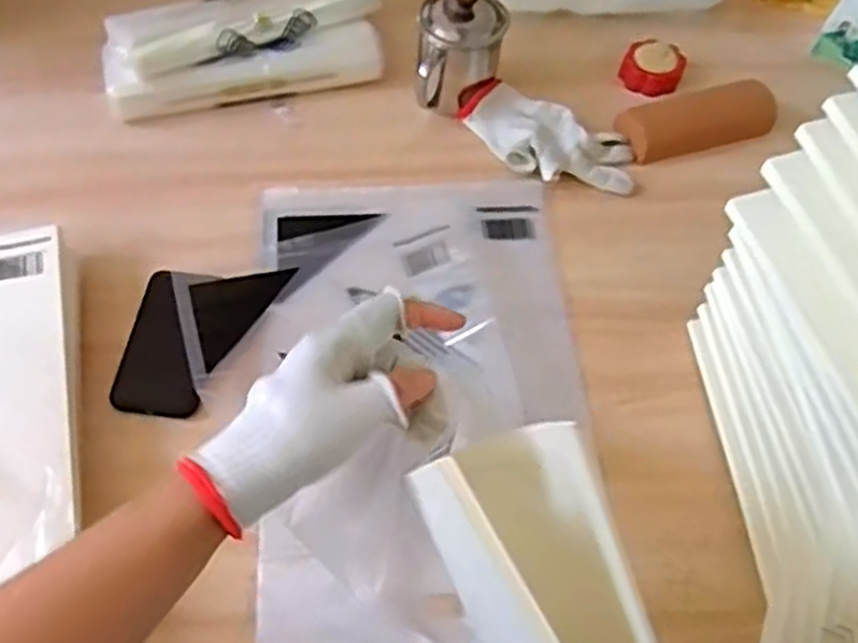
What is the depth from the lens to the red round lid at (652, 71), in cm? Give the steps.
Edges: (618, 67), (686, 67)
Actual size parallel to the image plane ≈ 7.5 cm
Size in the image = 686 − 618 = 68 px
Focal length ≈ 800 px
Depth = focal length × actual size ÷ size in the image = 800 × 7.5 ÷ 68 = 88.2 cm
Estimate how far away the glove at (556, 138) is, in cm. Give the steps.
Edges: (456, 115), (634, 185)
Actual size parallel to the image plane ≈ 19.8 cm
Size in the image = √((634 − 456)² + (185 − 115)²) = 191 px
Depth = focal length × actual size ÷ size in the image = 800 × 19.8 ÷ 191 = 82.9 cm
